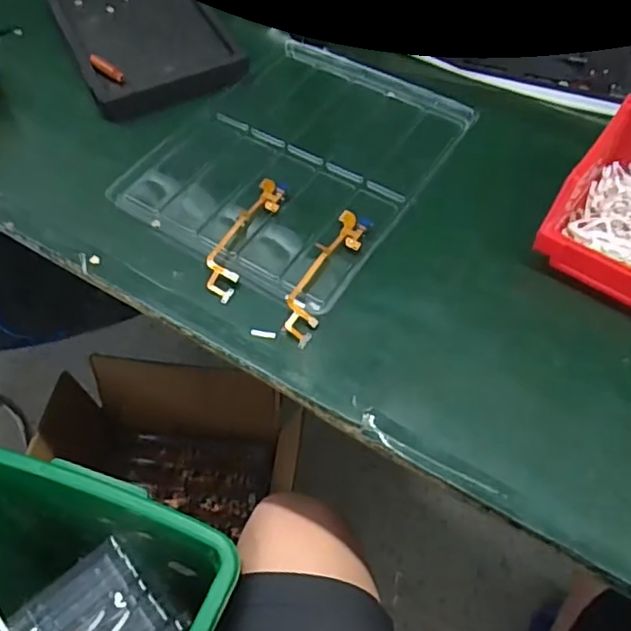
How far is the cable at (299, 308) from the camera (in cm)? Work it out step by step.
Edge pixels: (355, 214), (289, 334)
Physical size ≈ 10.7 cm
Apparent size = sqrt((355 - 289)^2 + (334 - 214)^2) = 137 px
Focal length ≈ 580 px
Depth = focal length * physical size / apparent size = 580 * 10.7 / 137 = 45.3 cm
